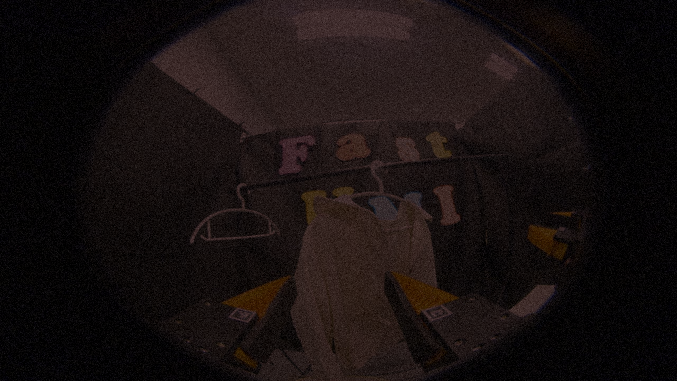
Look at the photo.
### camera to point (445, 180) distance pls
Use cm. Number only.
90.7

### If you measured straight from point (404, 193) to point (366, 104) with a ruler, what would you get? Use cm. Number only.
215.3

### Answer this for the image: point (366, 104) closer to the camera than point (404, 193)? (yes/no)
No

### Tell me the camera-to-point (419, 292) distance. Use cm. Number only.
9.4

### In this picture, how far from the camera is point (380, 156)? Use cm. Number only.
110.0

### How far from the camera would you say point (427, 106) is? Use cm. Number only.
213.7

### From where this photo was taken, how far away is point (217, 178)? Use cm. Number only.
93.5

